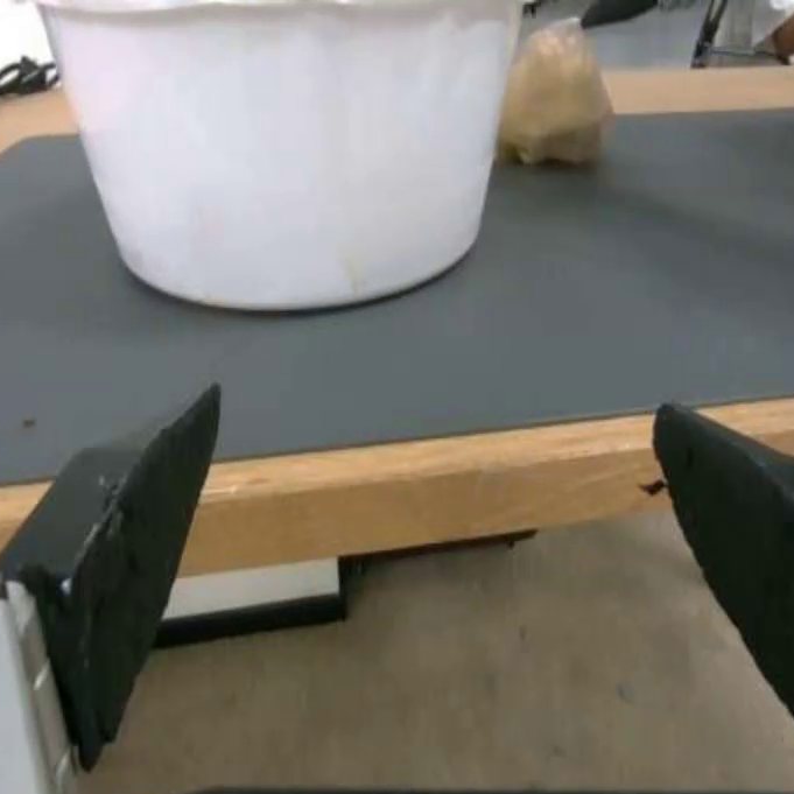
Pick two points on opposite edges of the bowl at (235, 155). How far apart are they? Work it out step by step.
Physical span ≈ 18.6 cm
Endpoints: (86, 155), (494, 155)
Apparent span = 494 - 86 = 408 px
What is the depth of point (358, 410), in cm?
20.4
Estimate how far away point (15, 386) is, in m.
0.211
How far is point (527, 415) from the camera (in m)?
0.201
